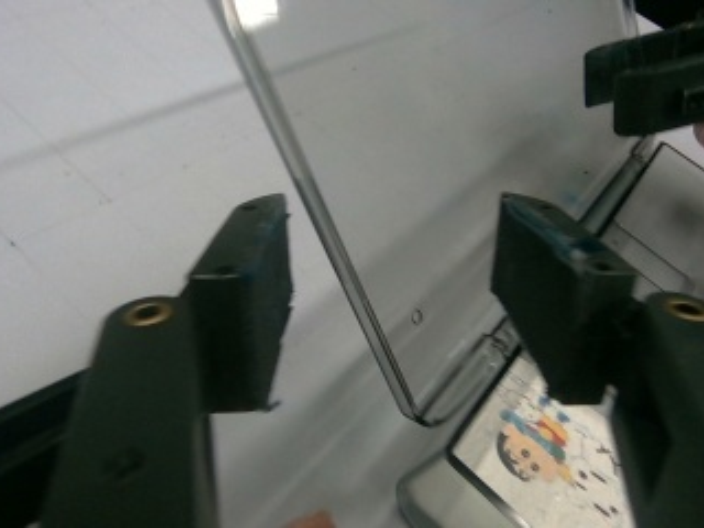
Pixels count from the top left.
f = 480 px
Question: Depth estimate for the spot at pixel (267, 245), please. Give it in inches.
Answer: 3.6 in

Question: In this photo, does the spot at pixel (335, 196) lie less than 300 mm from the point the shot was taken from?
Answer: yep

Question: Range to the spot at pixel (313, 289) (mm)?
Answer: 162 mm

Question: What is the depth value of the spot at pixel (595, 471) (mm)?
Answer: 129 mm

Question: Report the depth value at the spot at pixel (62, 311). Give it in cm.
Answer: 13.5 cm

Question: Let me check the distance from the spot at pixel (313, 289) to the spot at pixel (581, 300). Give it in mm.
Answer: 100 mm

